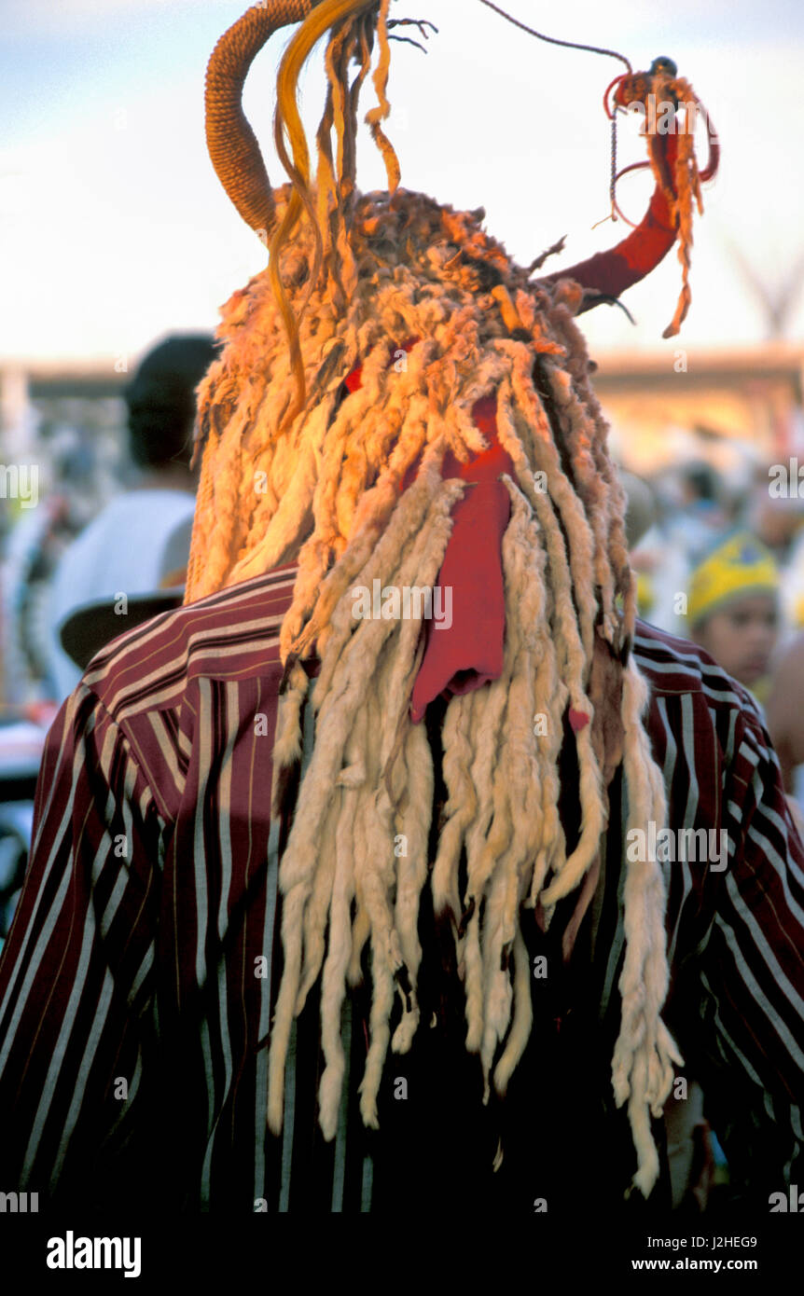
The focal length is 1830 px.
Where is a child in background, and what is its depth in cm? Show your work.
Pixel: (737, 609)
Edges: (729, 535), (760, 703)
Size in pixels = √((760 − 729)² + (703 − 535)²) = 171 px
True size ≈ 33.2 cm
Depth = focal length × true size / size in pixels = 1830 × 33.2 / 171 = 355.3 cm
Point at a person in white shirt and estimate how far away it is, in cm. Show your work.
Pixel: (145, 508)
Edges: (60, 700), (200, 335)
Size in pixels = √((200 − 60)² + (700 − 335)²) = 391 px
True size ≈ 67.4 cm
Depth = focal length × true size / size in pixels = 1830 × 67.4 / 391 = 315.5 cm
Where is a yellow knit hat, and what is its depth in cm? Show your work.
Pixel: (730, 575)
Edges: (687, 605), (769, 550)
Size in pixels = √((769 − 687)² + (605 − 550)²) = 99 px
True size ≈ 19.6 cm
Depth = focal length × true size / size in pixels = 1830 × 19.6 / 99 = 362.3 cm
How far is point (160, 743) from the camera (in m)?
1.80
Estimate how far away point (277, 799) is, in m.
1.79
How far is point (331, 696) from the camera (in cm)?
178.6
